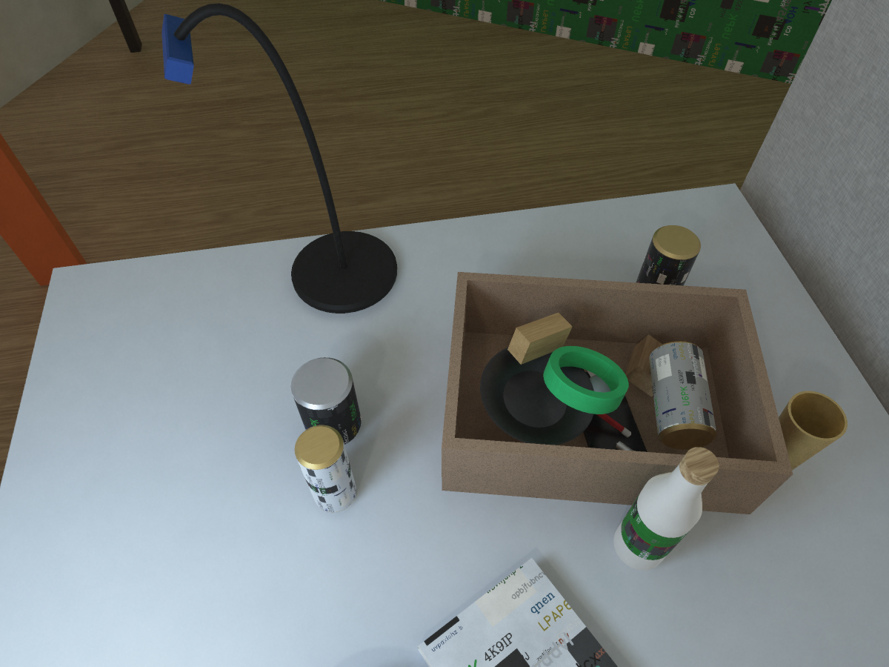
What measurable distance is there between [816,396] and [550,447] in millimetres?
332

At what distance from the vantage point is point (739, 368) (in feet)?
2.666

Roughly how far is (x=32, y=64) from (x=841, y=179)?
3063mm

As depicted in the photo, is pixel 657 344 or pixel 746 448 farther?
pixel 657 344

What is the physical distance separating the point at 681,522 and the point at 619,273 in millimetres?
483

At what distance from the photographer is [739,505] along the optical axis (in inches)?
30.18

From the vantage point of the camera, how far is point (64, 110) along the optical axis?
103.42 inches

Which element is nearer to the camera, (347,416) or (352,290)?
(347,416)

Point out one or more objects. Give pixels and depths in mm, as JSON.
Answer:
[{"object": "can", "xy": [326, 468], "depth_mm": 684}]

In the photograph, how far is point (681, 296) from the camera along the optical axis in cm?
84.4

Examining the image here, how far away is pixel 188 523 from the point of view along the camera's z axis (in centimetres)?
78.0

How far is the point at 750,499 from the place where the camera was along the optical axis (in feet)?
2.462

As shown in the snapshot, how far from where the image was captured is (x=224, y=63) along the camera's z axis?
2.828 m

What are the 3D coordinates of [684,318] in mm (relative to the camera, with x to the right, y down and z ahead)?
(329, -21, 879)

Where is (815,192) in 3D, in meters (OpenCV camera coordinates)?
(0.570, -0.217, 0.985)

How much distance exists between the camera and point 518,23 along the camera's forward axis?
2.981 meters

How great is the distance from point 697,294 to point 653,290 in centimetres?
5.7

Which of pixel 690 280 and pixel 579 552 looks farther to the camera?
pixel 690 280
